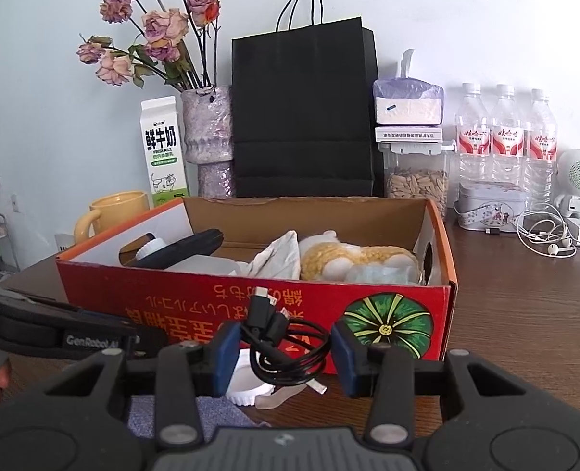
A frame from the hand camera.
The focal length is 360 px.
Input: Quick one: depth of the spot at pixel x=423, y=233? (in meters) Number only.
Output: 0.368
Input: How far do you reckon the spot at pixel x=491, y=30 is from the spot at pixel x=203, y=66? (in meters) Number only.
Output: 0.532
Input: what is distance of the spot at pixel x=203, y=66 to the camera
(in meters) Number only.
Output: 0.595
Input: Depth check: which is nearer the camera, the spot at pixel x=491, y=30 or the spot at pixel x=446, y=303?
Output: spot at pixel x=446, y=303
